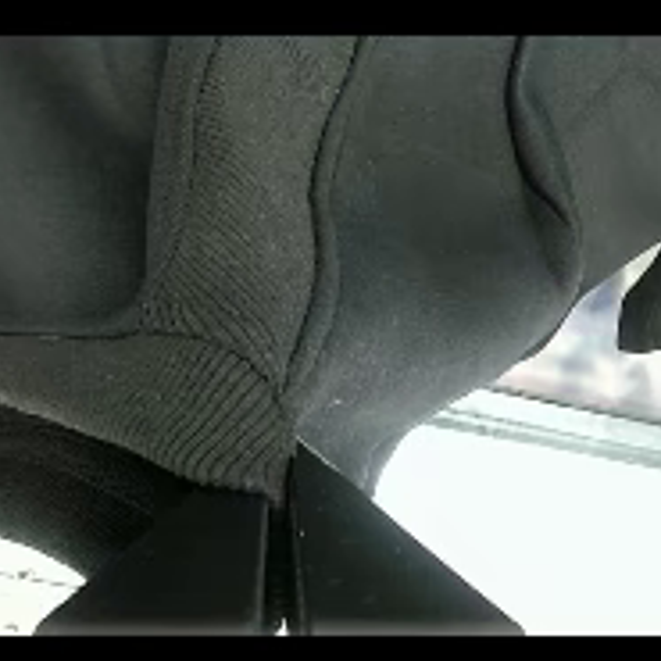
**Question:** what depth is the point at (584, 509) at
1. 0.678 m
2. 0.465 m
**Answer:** 2

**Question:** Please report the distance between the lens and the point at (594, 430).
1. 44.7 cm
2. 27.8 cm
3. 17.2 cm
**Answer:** 1

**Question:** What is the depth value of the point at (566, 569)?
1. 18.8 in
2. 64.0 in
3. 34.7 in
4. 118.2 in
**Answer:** 1

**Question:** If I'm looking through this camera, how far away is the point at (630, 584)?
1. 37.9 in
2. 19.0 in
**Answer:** 2

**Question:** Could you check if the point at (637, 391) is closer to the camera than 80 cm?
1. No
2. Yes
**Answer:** 2

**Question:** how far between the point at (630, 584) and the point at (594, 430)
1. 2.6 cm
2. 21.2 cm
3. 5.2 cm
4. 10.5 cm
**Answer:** 4

